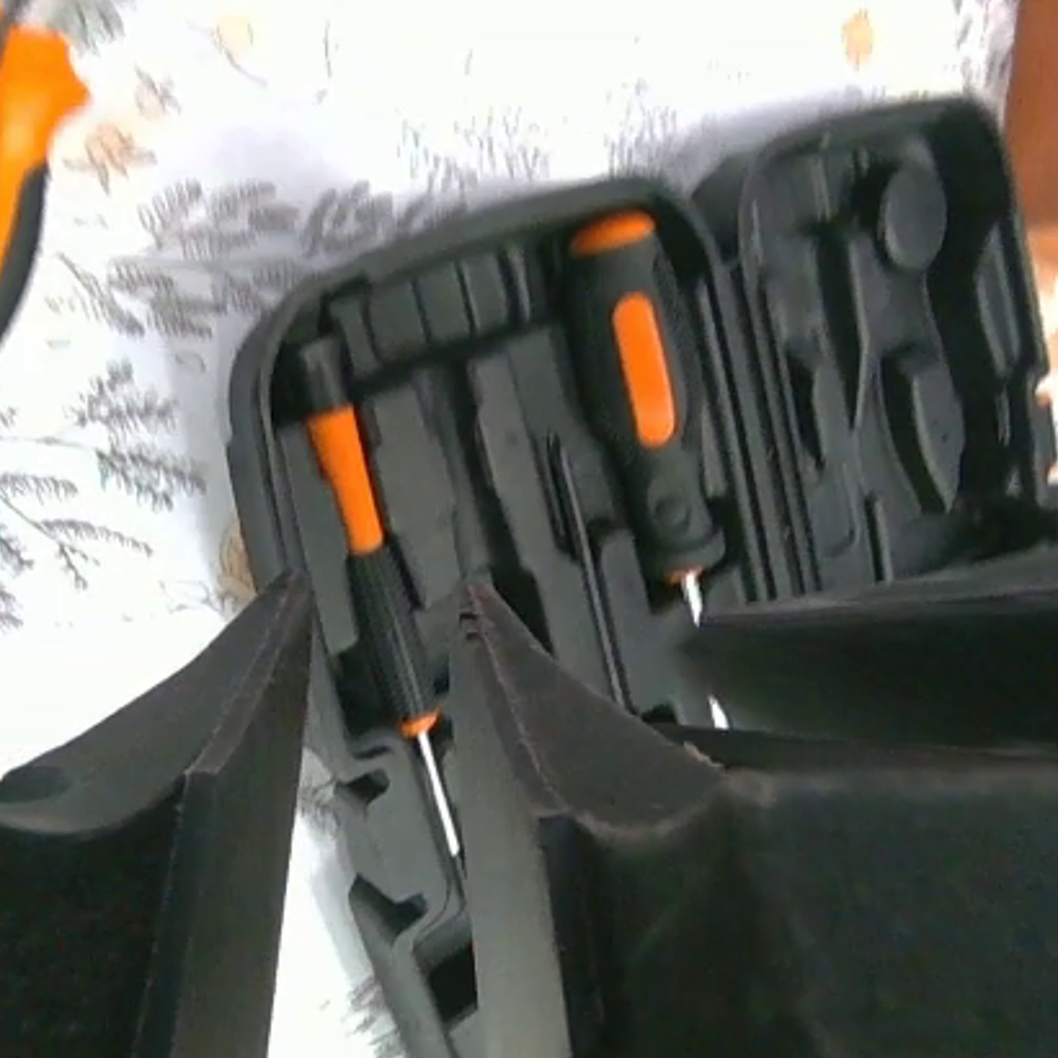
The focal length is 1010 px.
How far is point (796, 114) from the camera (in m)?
0.330
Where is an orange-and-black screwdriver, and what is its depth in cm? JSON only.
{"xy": [638, 380], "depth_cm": 25.4}
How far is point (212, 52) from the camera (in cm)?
22.8
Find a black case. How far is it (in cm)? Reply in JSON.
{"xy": [873, 429], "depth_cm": 34.3}
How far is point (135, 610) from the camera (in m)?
0.224
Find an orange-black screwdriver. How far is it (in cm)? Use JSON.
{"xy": [385, 623], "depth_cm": 22.6}
